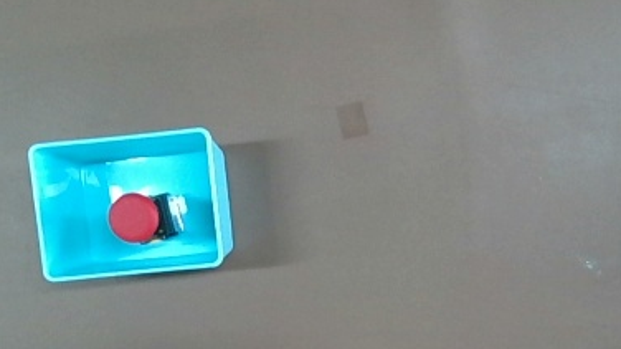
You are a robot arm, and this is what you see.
the red button width across (cm)	4
the red button depth value (cm)	49
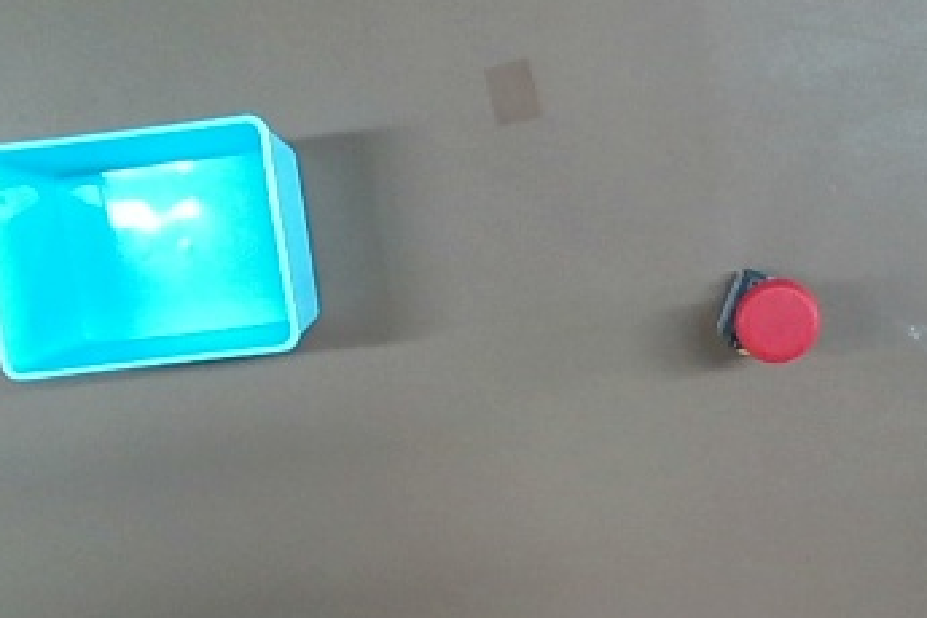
the red button depth value (cm)	48
